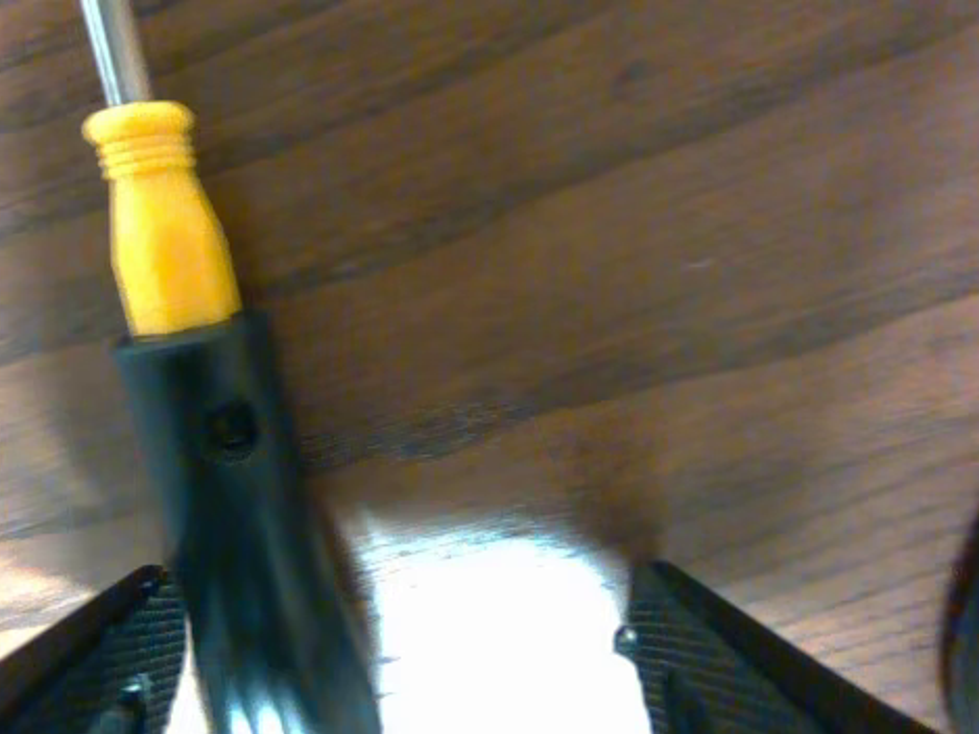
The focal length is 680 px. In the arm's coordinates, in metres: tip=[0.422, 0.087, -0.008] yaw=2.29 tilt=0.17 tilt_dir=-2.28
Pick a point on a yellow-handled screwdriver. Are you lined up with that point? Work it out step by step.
Yellow-handled screwdriver: at (282, 666)
Where the gripper would land: (394, 604)
Error right in the picture ≈ -0.013 m
Error up in the picture ≈ 0.003 m
Picture right, in the arm's axes = (cos(yaw), sin(yaw)) = (cos(2.29), sin(2.29)) = (-0.659, 0.752)
Picture up, in the arm's axes = (-sin(yaw), cos(yaw)) = (-0.752, -0.659)
Move = error right · picture right + error up · picture up = -0.013 · (-0.659, 0.752) + 0.003 · (-0.752, -0.659) = (0.006, -0.012) m
New position = tip + move = (0.422, 0.087) + (0.006, -0.012) = (0.428, 0.075) m
Length of the move = √(0.006² + (-0.012)²) = 0.013 m
Lined up (within 0.02 m)? 0.013 < 0.02, so yes
